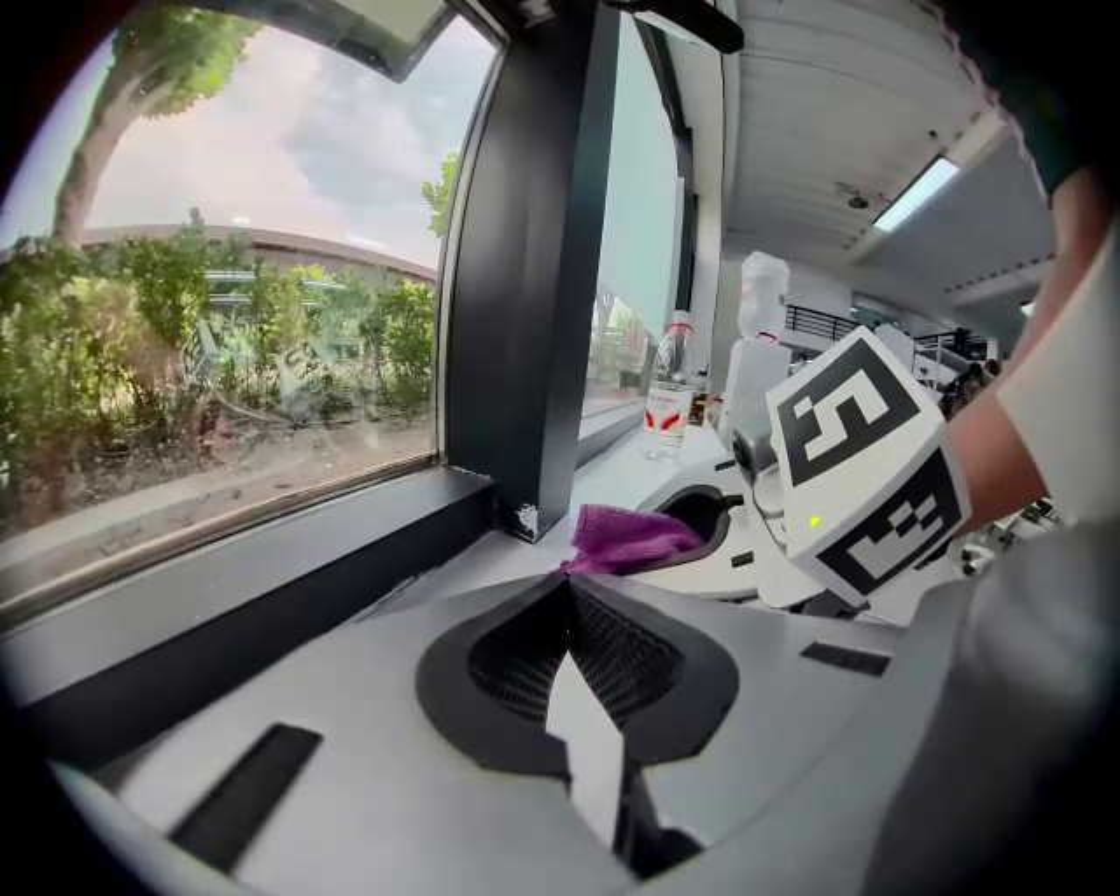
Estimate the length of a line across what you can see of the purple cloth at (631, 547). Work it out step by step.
Real size ≈ 3.5 cm
Opposite edges: (631, 511), (631, 569)
Size in pixels = 569 − 511 = 58 px
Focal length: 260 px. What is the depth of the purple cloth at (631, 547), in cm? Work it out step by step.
Distance from the camera = focal length × real size / size in pixels = 260 × 3.5 / 58 = 15.7 cm
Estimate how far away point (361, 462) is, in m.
0.199
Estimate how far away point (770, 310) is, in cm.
106.4
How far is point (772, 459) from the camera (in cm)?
10.8
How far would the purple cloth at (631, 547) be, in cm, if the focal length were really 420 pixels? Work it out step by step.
Distance from the camera = focal length × real size / size in pixels = 420 × 3.5 / 58 = 25.3 cm
